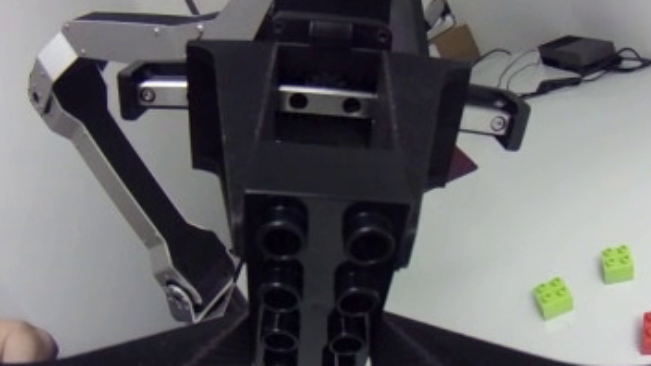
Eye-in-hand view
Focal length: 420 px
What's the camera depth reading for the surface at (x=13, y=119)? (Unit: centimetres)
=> 121.9 centimeters
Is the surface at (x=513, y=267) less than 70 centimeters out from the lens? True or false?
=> true
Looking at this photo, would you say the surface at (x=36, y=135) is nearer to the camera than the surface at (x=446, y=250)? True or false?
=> false
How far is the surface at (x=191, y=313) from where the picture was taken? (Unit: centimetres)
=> 43.7 centimeters
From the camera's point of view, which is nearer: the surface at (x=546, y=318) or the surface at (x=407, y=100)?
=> the surface at (x=407, y=100)
